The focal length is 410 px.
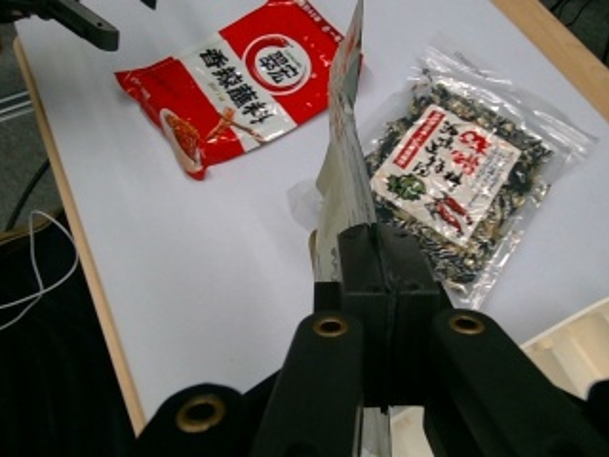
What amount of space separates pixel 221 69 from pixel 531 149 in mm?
322

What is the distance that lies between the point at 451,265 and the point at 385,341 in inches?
10.94

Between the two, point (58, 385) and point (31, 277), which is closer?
point (58, 385)

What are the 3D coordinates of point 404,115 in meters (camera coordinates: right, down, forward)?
(0.098, -0.111, 0.399)

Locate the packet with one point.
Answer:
(345, 162)

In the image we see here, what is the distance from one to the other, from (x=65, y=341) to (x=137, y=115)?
0.23m

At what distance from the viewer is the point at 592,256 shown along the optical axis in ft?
1.14

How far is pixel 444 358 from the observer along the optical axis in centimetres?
6.6

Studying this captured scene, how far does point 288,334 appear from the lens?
335 mm

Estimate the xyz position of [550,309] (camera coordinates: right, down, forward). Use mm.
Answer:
(207, 68, 330)

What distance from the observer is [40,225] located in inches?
19.18

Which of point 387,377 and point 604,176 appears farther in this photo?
point 604,176

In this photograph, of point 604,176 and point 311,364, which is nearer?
point 311,364

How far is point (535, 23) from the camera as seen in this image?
468 millimetres

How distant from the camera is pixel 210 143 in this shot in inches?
15.45

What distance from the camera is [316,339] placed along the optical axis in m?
0.07

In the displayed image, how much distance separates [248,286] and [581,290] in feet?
0.93

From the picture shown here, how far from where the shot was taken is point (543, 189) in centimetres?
36.0
